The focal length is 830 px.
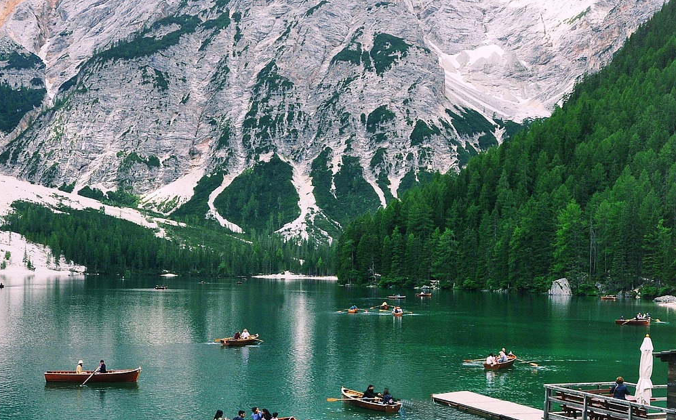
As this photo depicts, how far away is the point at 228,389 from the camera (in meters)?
78.5

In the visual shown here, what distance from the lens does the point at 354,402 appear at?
69.5m

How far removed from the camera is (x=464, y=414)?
6617 cm

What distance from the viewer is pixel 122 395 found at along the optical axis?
249ft

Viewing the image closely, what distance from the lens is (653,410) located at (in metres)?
42.1

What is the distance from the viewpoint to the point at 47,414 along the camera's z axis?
66.8 metres

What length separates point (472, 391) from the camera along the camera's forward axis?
75952 millimetres

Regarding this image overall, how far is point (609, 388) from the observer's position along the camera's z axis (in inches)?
2305

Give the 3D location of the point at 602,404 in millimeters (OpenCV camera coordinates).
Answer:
(14504, 10698, 45358)

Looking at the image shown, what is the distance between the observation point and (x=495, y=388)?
77360 millimetres

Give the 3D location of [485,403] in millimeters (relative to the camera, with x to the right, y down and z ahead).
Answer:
(12090, 15974, 67845)
